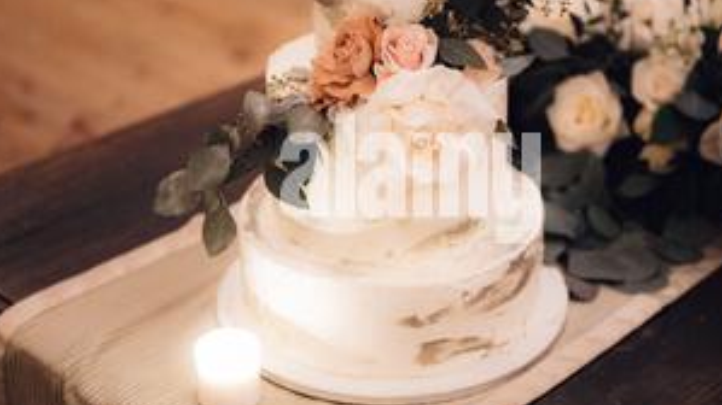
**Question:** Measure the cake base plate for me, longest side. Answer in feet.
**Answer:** 0.9 ft

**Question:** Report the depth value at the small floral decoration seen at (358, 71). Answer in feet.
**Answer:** 5.6 ft

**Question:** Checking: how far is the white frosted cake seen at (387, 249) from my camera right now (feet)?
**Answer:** 5.8 ft

